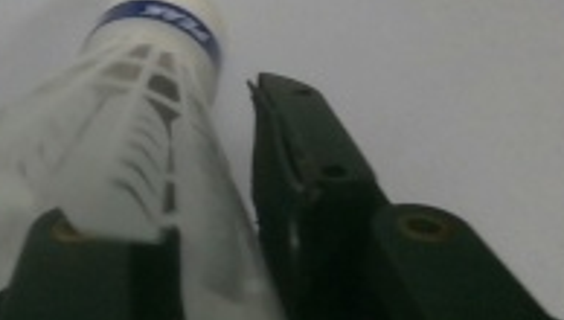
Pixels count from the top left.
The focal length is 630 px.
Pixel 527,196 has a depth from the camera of 0.18m.
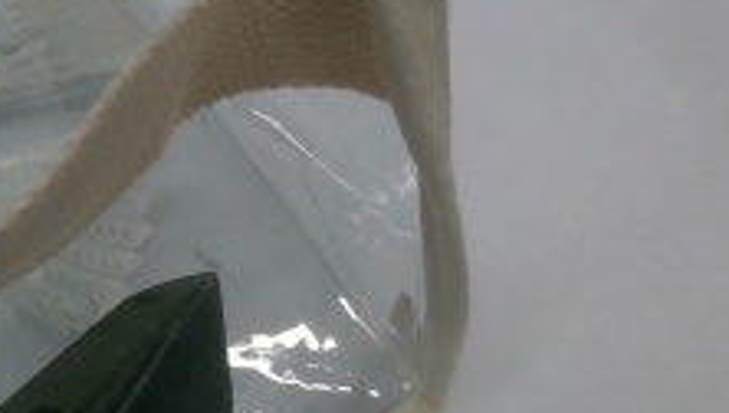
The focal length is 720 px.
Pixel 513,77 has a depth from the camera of 0.35m.
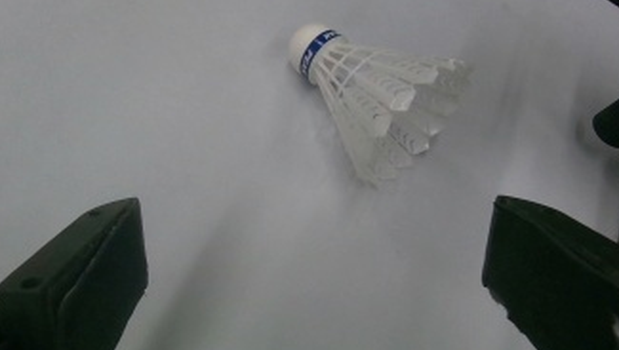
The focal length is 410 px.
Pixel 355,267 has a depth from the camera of 0.18m.
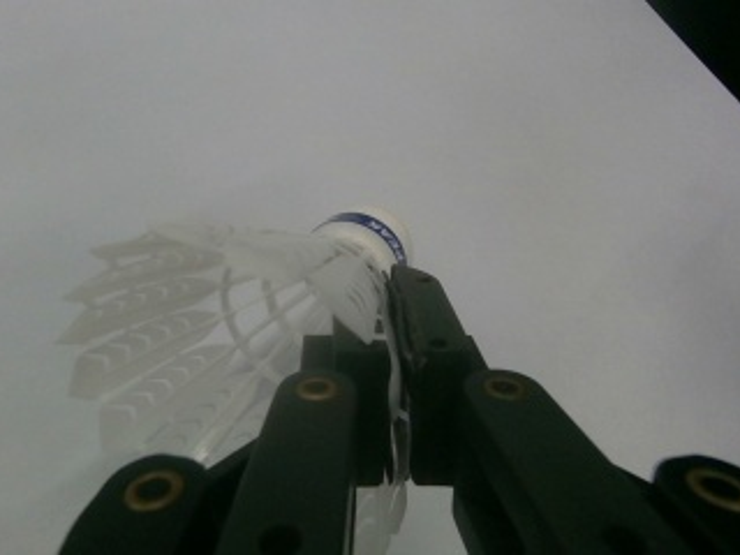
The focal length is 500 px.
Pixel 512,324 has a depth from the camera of 0.22m.
